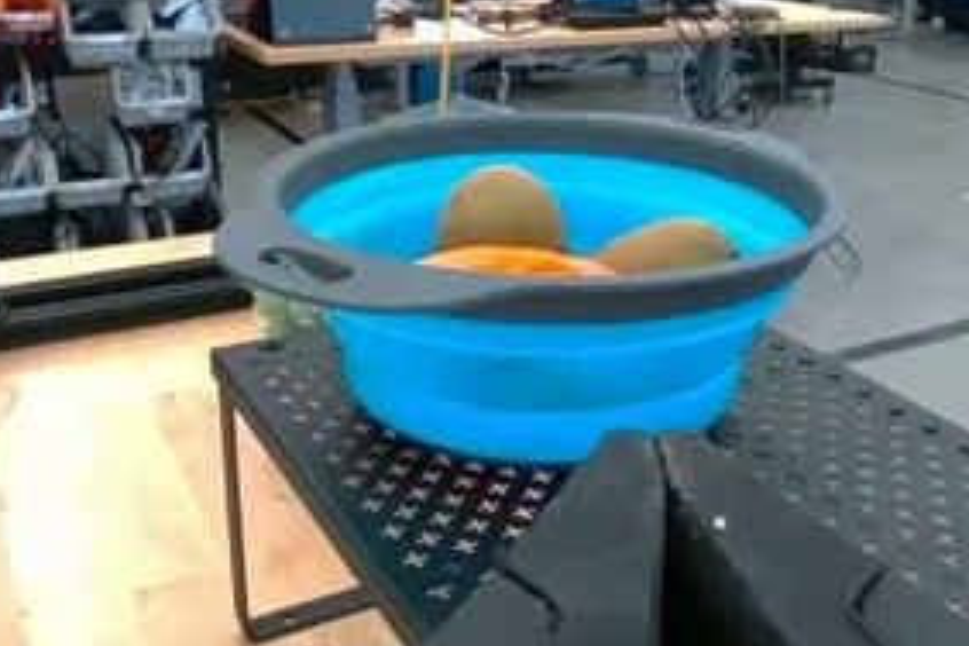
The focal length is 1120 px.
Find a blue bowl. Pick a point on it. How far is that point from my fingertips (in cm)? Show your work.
Where the fingertips would meet: pixel (645, 476), depth ≈ 10.9 cm
Blue bowl: pixel (506, 365), depth ≈ 32.3 cm
Forward = object depth − fingertip depth = 32.3 − 10.9 = 21.4 cm
Right of the fingertips ≈ -1.9 cm
Down from the fingertips ≈ 0.5 cm
Total distance = √(forward² + right² + down²) = √(21.4² + (-1.9)² + 0.5²) = 21.5 cm
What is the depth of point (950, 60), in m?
6.760
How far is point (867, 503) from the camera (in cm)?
35.3
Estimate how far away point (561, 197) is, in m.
0.470
